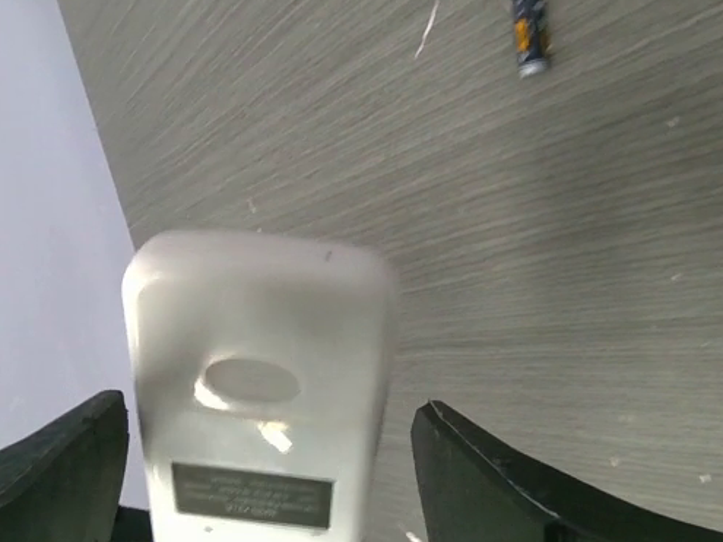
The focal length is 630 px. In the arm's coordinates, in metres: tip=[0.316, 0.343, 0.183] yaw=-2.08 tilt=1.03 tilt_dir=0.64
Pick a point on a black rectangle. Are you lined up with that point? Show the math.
Black rectangle: at (234, 494)
Where the gripper would land if lowered straight down: (269, 411)
Error right in the image ~ 0.004 m
Error up in the image ~ -0.016 m
Image right, in the arm's axes = (cos(yaw), sin(yaw)) = (cos(-2.08), sin(-2.08)) = (-0.487, -0.873)
Image up, in the arm's axes = (-sin(yaw), cos(yaw)) = (0.873, -0.487)
Move = error right * image right + error up * image up = 0.004 * (-0.487, -0.873) + (-0.016) * (0.873, -0.487) = (-0.016, 0.004) m
Target = tip + move = (0.316, 0.343) + (-0.016, 0.004) = (0.300, 0.347) m
Length of the move = sqrt((-0.016)**2 + 0.004**2) = 0.016 m
Lined up (within 0.02 m)? 0.016 < 0.02, so yes
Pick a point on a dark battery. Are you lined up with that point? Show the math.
Dark battery: at (530, 59)
Where the gripper would land if lowered straight down: (269, 411)
Error right in the image ~ -0.059 m (measured in the arm's xy plane; from this camera angle, the point appears right of the landing spot)
Error up in the image ~ 0.063 m
Image right, in the arm's axes = (cos(yaw), sin(yaw)) = (cos(-2.08), sin(-2.08)) = (-0.487, -0.873)
Image up, in the arm's axes = (-sin(yaw), cos(yaw)) = (0.873, -0.487)
Move = error right * image right + error up * image up = -0.059 * (-0.487, -0.873) + 0.063 * (0.873, -0.487) = (0.084, 0.021) m
Target = tip + move = (0.316, 0.343) + (0.084, 0.021) = (0.400, 0.364) m
Length of the move = sqrt(0.084**2 + 0.021**2) = 0.087 m
Lined up (within 0.02 m)? 0.087 >= 0.02, so no
